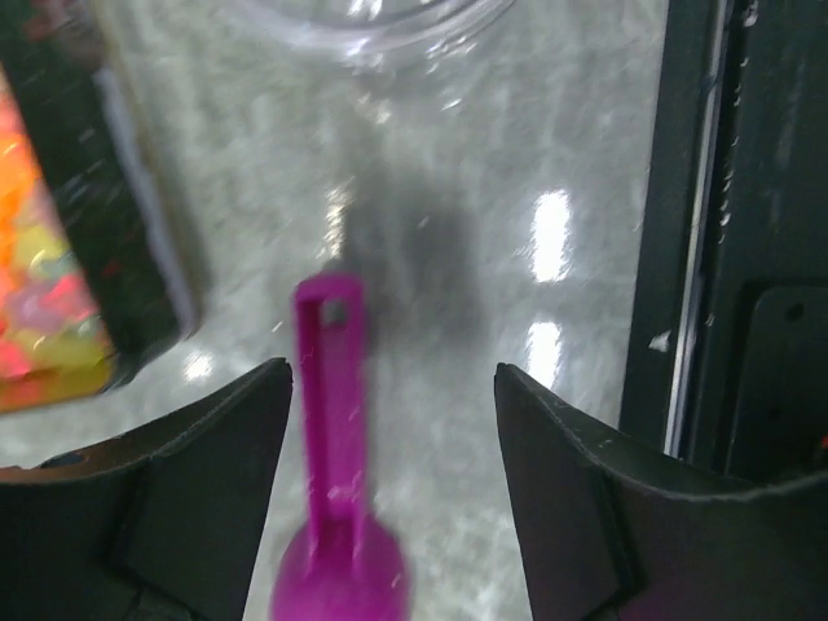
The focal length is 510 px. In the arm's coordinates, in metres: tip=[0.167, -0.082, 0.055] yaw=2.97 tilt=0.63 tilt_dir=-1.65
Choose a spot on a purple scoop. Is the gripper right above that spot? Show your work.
Purple scoop: pixel (343, 572)
Going straight down, the gripper lands at: (406, 325)
Gap right in the picture ≈ -0.022 m
Gap up in the picture ≈ -0.094 m
Picture right, in the arm's axes = (cos(yaw), sin(yaw)) = (cos(2.97), sin(2.97)) = (-0.985, 0.171)
Picture up, in the arm's axes = (-sin(yaw), cos(yaw)) = (-0.171, -0.985)
Move = gap right × picture right + gap up × picture up = -0.022 × (-0.985, 0.171) + (-0.094) × (-0.171, -0.985) = (0.038, 0.089) m
Target = tip + move = (0.167, -0.082) + (0.038, 0.089) = (0.205, 0.007) m
Distance to move = √(0.038² + 0.089²) = 0.097 m
Lined up (within 0.02 m)? 0.097 ≥ 0.02, so no
